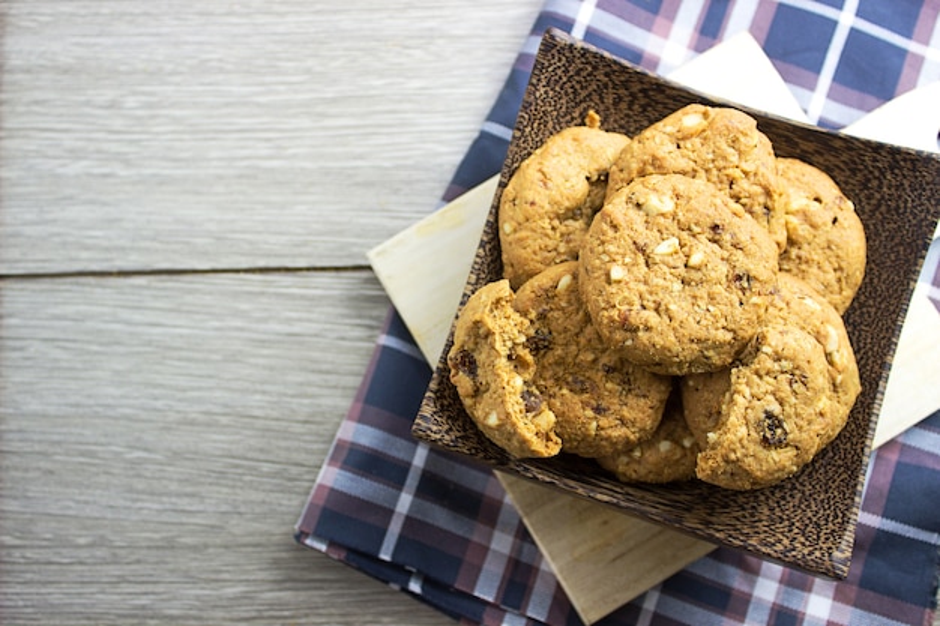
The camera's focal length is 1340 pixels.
At its longest, the cookie seen at (775,394) measures roughly 62 mm.
The width of the stack of cookies is 125 mm.
In camera coordinates, the cookie seen at (775,394) has a depth of 392 mm.
